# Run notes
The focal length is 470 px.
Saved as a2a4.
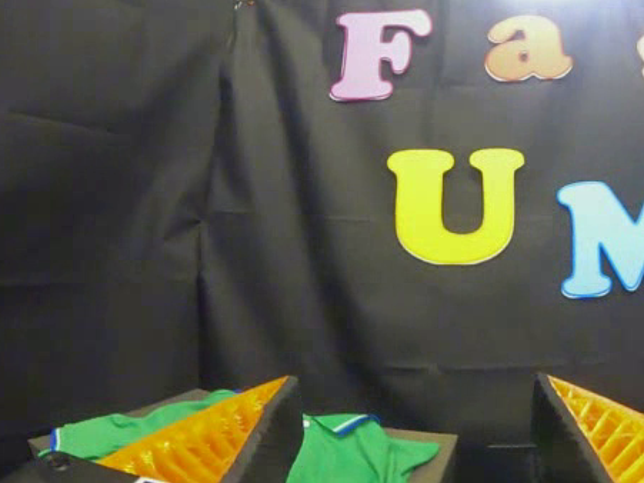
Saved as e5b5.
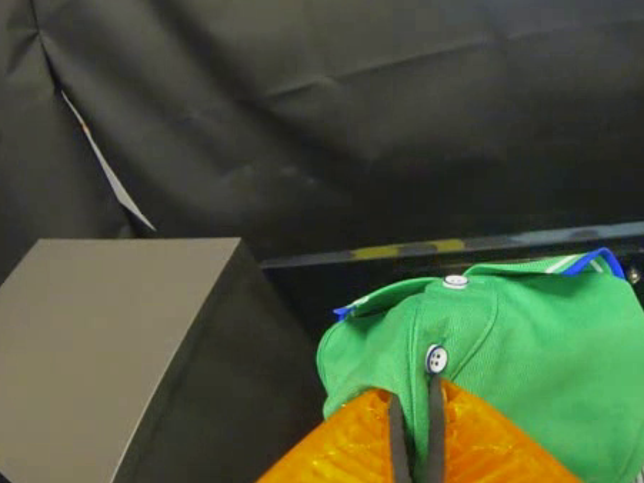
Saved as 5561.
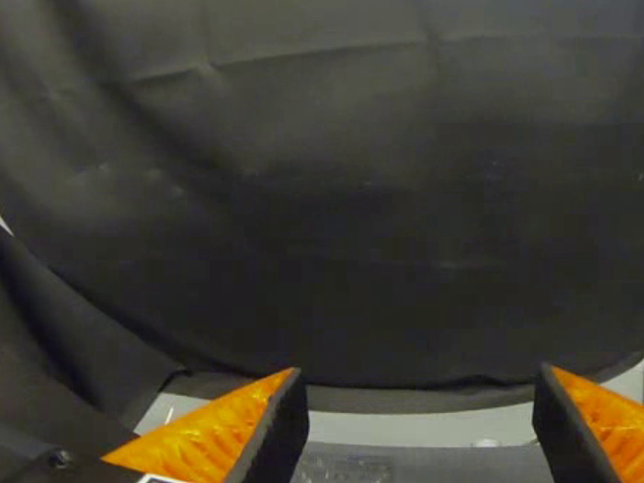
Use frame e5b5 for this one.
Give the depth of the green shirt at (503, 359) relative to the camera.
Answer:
13.9 cm
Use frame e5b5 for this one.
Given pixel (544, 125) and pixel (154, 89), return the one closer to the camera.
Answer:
Pixel (544, 125)
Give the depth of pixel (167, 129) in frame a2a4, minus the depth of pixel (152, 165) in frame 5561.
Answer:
35.1 cm
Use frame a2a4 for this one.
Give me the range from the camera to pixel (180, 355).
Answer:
107.7 cm
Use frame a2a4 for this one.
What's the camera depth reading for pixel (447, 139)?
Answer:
109.2 cm
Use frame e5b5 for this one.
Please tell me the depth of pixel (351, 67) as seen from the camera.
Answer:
79.1 cm
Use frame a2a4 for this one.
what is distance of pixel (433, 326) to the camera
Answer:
103.6 cm
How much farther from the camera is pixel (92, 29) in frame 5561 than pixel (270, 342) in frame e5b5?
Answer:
19.0 cm
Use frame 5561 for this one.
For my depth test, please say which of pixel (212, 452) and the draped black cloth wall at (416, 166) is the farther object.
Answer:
The draped black cloth wall at (416, 166)
